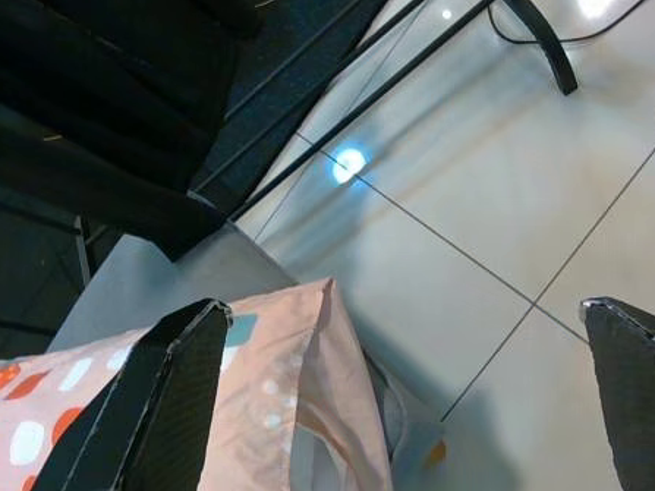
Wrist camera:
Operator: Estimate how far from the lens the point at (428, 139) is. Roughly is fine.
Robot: ~1.02 meters
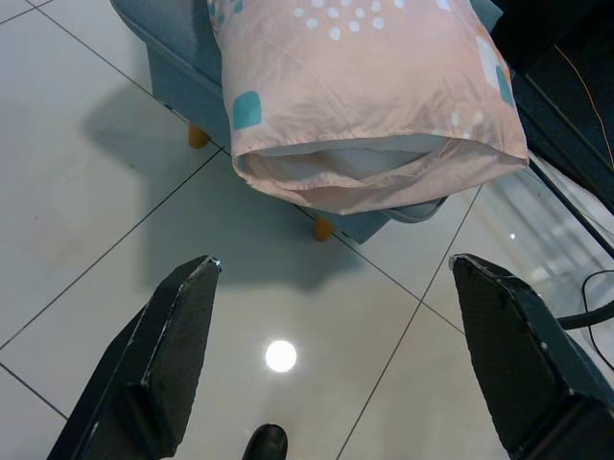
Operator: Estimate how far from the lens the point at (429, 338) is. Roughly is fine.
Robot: ~0.90 meters
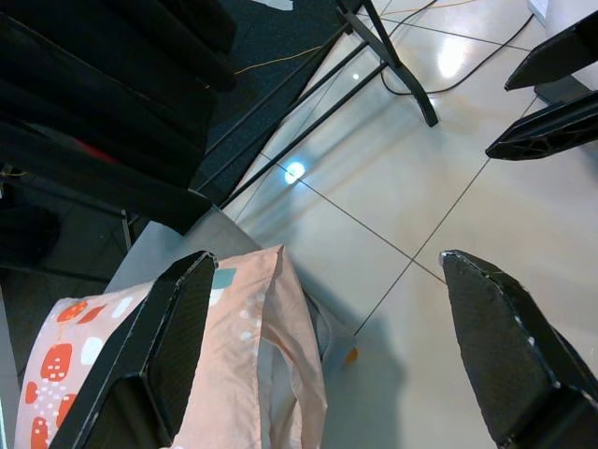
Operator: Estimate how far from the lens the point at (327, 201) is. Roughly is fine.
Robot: ~1.01 meters
